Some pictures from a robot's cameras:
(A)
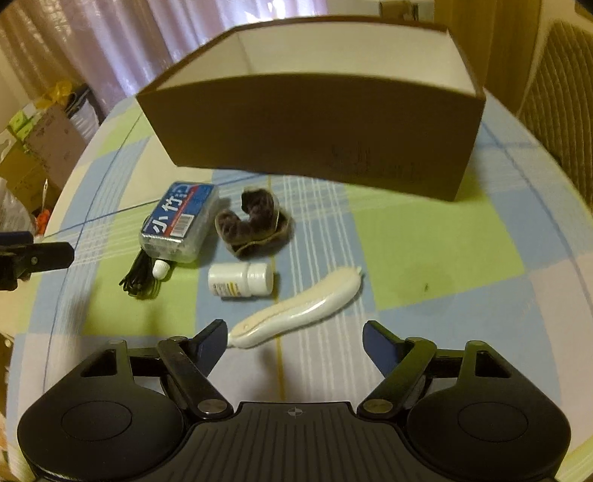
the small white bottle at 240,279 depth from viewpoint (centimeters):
19.8
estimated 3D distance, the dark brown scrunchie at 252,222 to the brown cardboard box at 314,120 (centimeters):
9.9
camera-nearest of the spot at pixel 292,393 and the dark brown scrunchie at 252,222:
spot at pixel 292,393
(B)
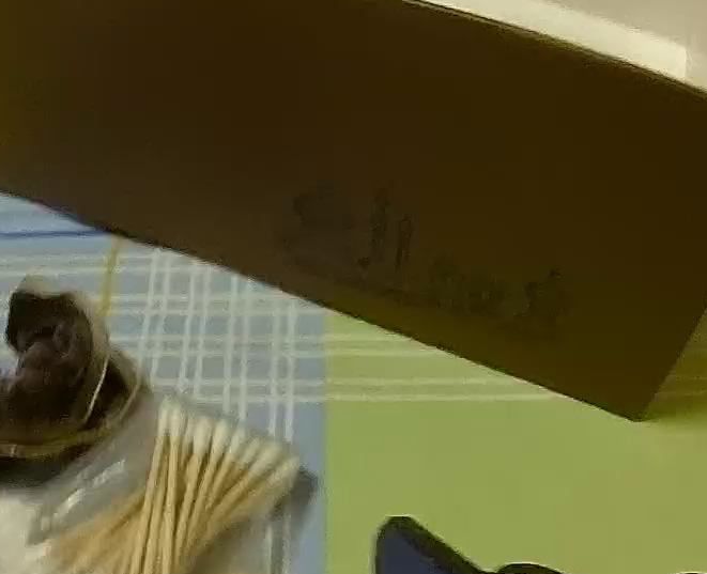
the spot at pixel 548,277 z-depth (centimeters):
20.7
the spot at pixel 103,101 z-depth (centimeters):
22.6
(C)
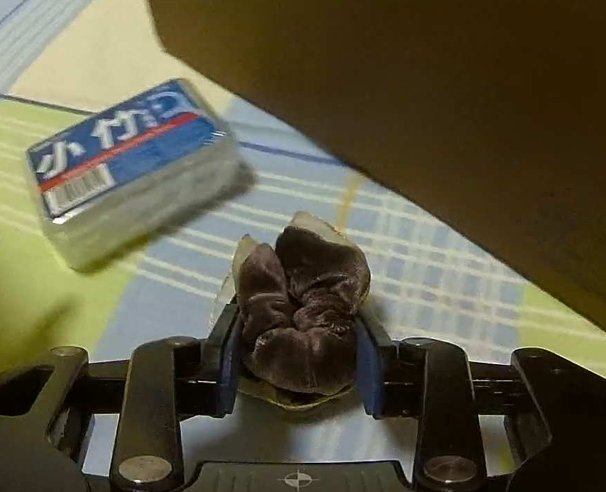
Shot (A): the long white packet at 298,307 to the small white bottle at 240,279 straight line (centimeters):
4.7
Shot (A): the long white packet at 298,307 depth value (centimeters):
19.1
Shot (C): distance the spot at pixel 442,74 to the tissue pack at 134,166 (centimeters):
11.4
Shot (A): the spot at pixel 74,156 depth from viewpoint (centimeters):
96.3
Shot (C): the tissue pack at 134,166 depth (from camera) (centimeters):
18.4
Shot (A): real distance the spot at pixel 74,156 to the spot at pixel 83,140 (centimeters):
14.4
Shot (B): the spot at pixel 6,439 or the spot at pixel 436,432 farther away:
spot at pixel 436,432
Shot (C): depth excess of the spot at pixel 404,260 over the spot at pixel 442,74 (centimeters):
4.7
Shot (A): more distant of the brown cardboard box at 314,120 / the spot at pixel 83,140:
spot at pixel 83,140
